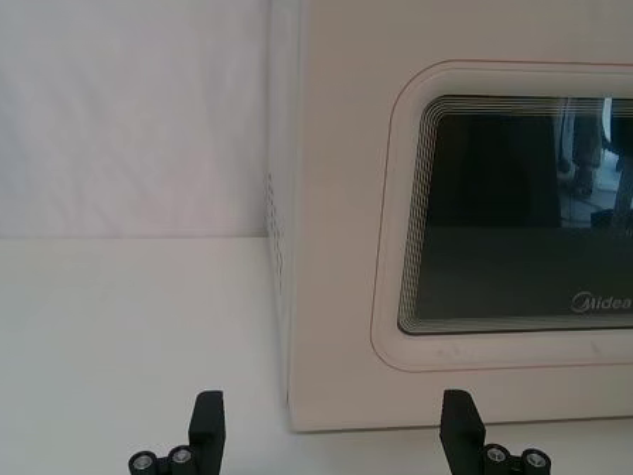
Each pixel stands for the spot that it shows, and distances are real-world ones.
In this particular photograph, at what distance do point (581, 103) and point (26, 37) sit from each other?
45.4 centimetres

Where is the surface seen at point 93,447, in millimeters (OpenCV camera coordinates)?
(-125, 118, 313)

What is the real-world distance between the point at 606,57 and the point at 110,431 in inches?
12.64

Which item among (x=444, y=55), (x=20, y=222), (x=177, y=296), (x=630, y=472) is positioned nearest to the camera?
(x=444, y=55)

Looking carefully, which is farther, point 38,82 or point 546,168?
point 38,82

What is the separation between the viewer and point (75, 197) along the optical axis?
551 mm

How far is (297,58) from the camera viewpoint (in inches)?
9.07

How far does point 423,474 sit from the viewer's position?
0.303 metres

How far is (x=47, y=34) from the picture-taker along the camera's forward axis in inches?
18.89

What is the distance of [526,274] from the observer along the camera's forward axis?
0.291 m

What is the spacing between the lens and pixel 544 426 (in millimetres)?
333

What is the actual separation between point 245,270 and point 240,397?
179 millimetres

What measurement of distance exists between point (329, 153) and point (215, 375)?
201 millimetres

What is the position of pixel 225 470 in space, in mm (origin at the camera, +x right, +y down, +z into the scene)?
(-49, 124, 302)

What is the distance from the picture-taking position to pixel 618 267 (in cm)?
29.7

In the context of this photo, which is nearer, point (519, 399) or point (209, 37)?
point (519, 399)

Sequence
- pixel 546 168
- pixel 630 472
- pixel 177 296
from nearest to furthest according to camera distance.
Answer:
pixel 546 168, pixel 630 472, pixel 177 296

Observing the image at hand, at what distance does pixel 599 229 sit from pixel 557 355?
0.240 ft

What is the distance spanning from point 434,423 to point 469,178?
146 mm

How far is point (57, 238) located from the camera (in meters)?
0.563

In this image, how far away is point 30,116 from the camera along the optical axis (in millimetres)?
510

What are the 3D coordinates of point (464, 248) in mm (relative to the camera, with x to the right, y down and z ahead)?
(72, 5, 279)

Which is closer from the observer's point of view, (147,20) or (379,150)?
(379,150)
